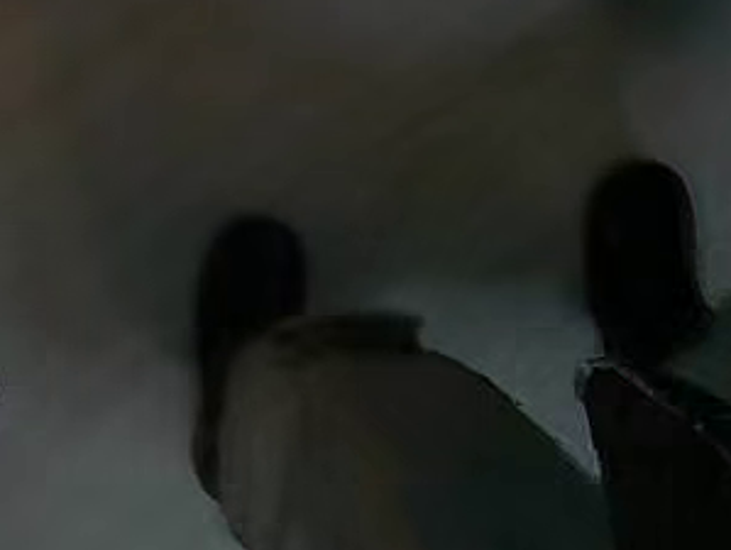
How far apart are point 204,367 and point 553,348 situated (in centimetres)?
24.0

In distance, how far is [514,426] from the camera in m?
0.230

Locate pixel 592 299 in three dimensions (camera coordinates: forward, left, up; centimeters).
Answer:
(70.1, -15.0, -1.6)

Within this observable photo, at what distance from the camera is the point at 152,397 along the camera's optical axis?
0.648m

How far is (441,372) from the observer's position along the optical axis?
0.280 metres

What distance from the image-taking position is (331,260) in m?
0.658

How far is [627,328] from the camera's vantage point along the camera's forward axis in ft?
2.261

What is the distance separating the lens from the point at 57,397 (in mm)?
636

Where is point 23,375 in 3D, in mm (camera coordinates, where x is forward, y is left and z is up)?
(629, 227, -66)

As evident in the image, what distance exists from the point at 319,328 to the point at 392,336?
0.030 meters

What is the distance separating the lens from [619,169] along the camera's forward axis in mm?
687

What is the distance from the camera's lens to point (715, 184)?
703mm

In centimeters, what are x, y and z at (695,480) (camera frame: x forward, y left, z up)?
(9.4, -2.9, -1.8)

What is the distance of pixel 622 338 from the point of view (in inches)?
27.23
